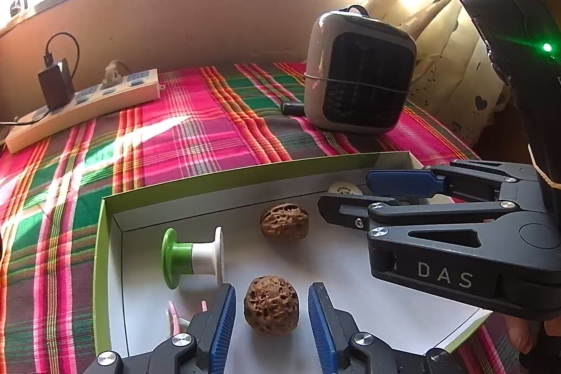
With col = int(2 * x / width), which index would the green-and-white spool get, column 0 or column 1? Column 0
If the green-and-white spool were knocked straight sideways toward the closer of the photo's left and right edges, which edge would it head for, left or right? Left
